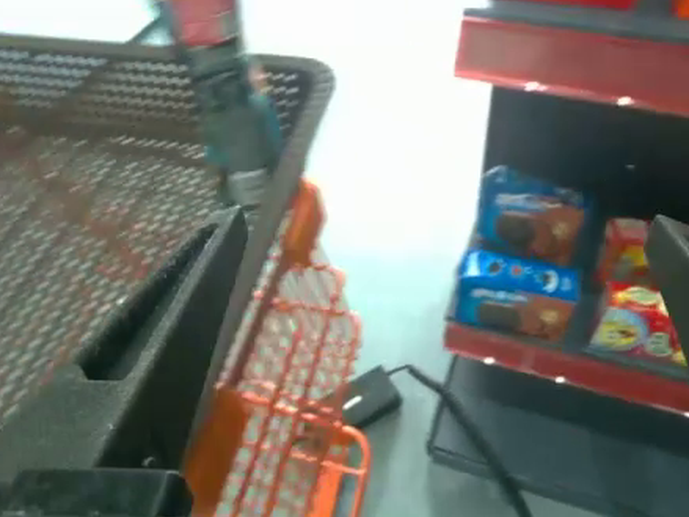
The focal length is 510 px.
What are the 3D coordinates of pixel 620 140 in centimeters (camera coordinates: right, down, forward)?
(34.7, -14.8, 60.4)

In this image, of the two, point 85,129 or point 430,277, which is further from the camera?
point 430,277

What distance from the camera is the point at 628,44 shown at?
0.295m

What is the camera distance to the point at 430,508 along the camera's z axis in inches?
39.49

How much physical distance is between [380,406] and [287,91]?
825mm

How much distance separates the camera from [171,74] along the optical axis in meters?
0.454

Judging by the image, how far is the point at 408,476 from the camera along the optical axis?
3.431ft

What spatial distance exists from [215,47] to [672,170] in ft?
1.836

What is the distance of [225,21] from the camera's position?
0.292 m

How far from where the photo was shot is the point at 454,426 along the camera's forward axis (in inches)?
38.84

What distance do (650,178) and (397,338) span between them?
30.72 inches

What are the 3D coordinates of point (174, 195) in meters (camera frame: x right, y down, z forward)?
(-0.139, -0.052, 0.443)

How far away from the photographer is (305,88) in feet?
1.357

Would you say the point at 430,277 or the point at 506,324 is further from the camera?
the point at 430,277

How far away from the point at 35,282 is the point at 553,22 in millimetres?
405

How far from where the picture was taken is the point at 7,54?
0.481m
